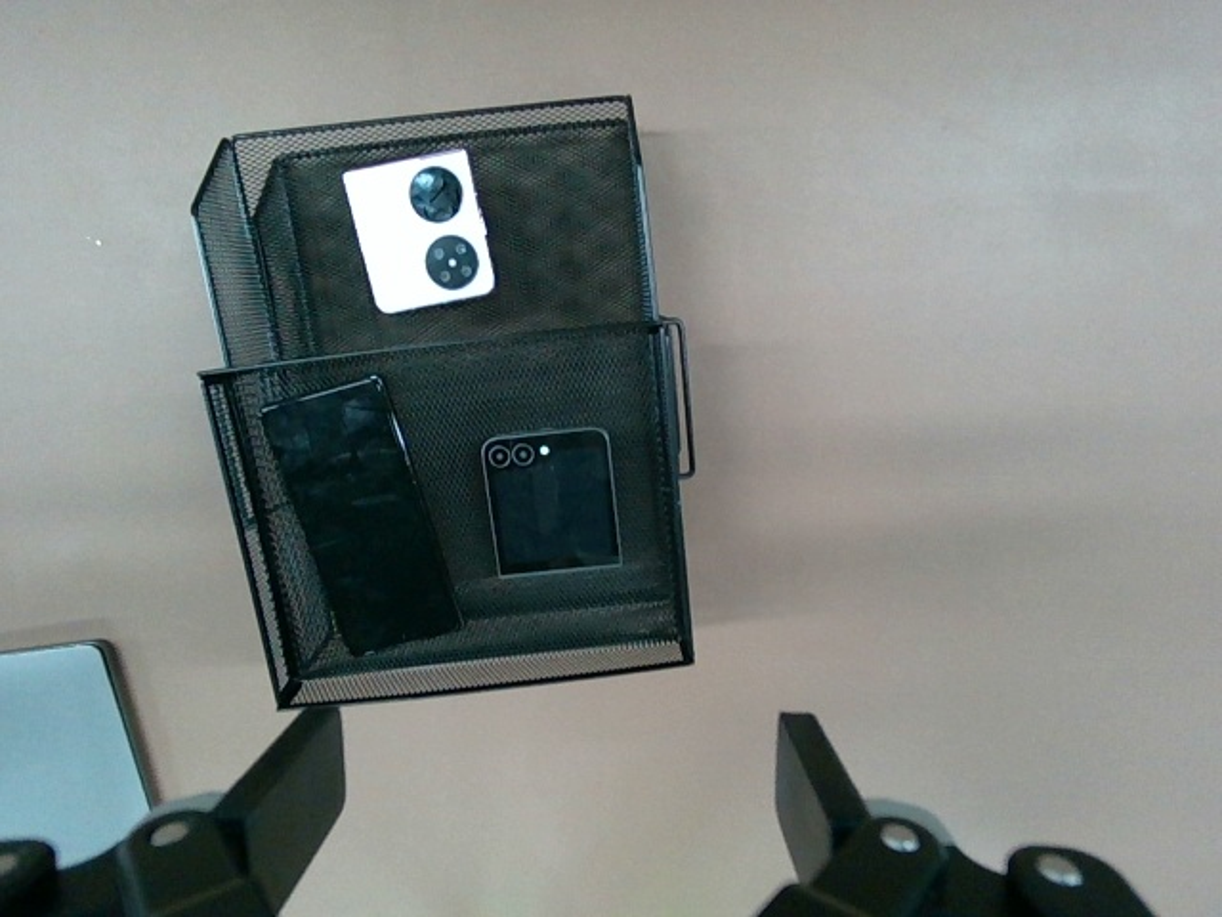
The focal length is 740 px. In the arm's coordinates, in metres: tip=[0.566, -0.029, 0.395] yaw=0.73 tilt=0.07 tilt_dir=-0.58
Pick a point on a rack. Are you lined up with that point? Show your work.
Rack: at (449, 402)
Going straight down, the gripper lands at: (585, 443)
Gap right in the picture ≈ -0.076 m
Gap up in the picture ≈ 0.045 m
Picture right, in the arm's axes = (cos(yaw), sin(yaw)) = (cos(0.73), sin(0.73)) = (0.745, 0.667)
Picture up, in the arm's axes = (-sin(yaw), cos(yaw)) = (-0.667, 0.745)
Move = gap right × picture right + gap up × picture up = -0.076 × (0.745, 0.667) + 0.045 × (-0.667, 0.745) = (-0.087, -0.017) m
Goal = tip + move = (0.566, -0.029) + (-0.087, -0.017) = (0.479, -0.046) m
Distance to move = √((-0.087)² + (-0.017)²) = 0.089 m
Lined up (within 0.02 m)? 0.089 ≥ 0.02, so no
